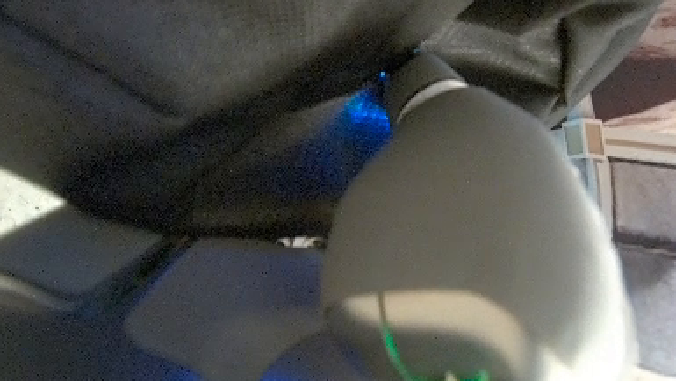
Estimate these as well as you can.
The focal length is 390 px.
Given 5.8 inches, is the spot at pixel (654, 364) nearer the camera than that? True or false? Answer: False.
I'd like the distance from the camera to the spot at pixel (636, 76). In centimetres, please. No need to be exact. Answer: 26 centimetres.
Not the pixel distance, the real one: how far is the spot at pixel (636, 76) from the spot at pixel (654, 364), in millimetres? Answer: 199 millimetres.
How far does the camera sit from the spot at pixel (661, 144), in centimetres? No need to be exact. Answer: 26 centimetres.
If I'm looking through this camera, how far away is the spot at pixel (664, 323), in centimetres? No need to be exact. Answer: 27 centimetres.
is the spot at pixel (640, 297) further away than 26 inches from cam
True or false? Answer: False.
